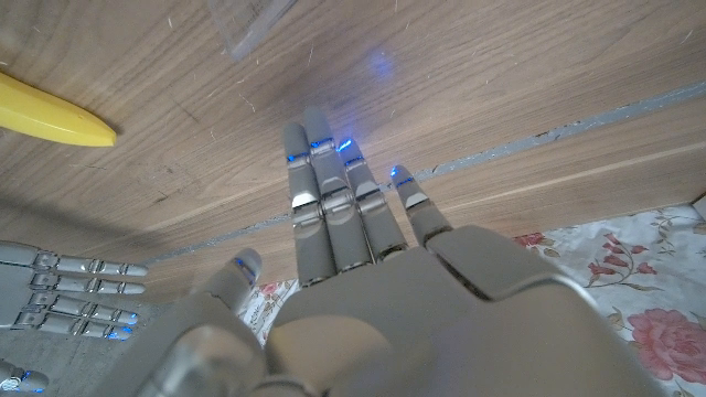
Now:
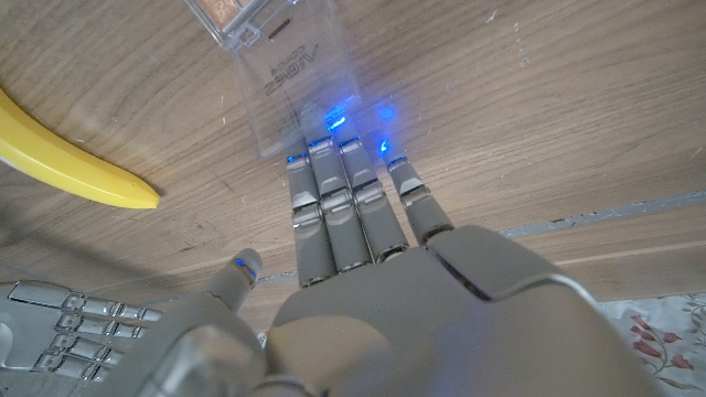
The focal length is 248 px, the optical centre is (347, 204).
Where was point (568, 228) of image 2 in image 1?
[551, 143]
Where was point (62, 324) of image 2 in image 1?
[37, 283]
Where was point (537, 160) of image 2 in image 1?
[524, 58]
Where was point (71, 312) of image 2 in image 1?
[45, 271]
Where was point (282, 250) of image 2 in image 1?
[264, 192]
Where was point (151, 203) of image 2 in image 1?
[108, 140]
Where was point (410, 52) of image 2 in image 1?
out of view
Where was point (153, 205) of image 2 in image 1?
[111, 143]
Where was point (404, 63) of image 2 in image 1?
out of view
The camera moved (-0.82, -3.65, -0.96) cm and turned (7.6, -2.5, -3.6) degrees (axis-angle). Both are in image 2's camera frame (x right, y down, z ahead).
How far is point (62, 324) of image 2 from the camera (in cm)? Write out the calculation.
In image 1: (37, 283)
Lens distortion: small, but non-square pixels can throw off triangulation
Estimated depth ≈ 31.6 cm
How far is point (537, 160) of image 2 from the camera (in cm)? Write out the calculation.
In image 1: (524, 58)
Lens distortion: small, but non-square pixels can throw off triangulation
Estimated depth ≈ 21.4 cm
